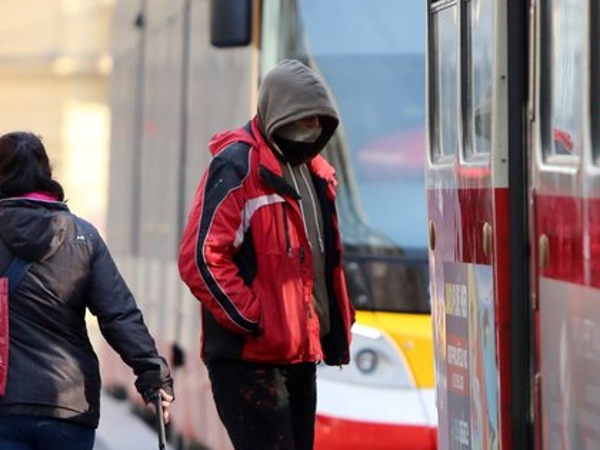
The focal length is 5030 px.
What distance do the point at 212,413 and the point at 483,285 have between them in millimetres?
14177

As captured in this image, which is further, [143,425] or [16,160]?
[143,425]

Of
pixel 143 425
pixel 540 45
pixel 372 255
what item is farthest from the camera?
pixel 143 425

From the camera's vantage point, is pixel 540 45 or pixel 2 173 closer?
pixel 540 45

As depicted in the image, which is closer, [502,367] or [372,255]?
[502,367]

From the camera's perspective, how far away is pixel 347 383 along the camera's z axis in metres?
22.8

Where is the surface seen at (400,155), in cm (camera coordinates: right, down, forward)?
(46, -32, 2320)

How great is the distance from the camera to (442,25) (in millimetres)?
14760

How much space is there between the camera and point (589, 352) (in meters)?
10.4

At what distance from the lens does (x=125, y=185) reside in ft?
133

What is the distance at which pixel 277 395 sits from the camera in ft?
50.8

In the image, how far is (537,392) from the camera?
11.5 m

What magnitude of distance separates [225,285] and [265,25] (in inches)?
340

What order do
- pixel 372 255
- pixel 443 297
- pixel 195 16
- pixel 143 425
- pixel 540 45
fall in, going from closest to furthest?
pixel 540 45 → pixel 443 297 → pixel 372 255 → pixel 195 16 → pixel 143 425

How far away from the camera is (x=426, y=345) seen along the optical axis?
74.7ft

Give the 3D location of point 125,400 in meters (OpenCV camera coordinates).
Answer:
(-1.53, 1.54, 43.88)

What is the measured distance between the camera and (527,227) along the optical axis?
40.8 ft

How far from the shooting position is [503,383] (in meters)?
12.7

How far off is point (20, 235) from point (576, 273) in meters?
4.26

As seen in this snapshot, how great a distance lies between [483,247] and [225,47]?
11206mm

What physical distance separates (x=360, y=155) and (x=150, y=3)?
1393 centimetres

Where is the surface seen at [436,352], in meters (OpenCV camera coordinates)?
(0.40, 0.37, 14.73)

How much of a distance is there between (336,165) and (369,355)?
0.96m
